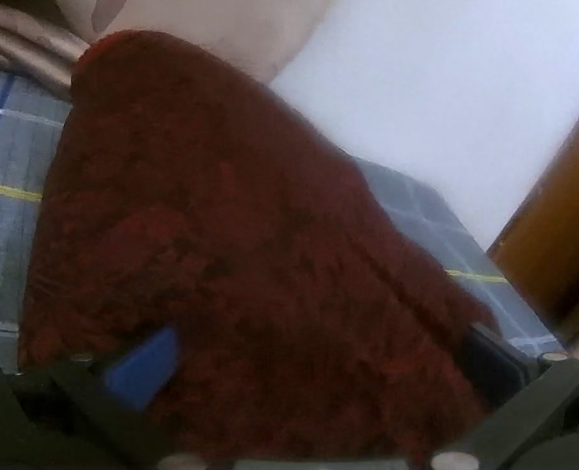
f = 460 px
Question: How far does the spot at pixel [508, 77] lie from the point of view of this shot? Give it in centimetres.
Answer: 65.7 cm.

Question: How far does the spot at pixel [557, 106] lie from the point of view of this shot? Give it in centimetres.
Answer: 72.0 cm.

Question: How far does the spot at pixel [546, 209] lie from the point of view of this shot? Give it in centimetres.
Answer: 88.4 cm.

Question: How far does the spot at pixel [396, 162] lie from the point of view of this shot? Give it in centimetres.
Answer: 71.4 cm.

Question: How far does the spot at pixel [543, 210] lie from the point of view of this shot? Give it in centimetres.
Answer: 88.4 cm.

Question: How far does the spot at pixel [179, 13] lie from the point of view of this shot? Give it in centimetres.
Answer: 42.2 cm.

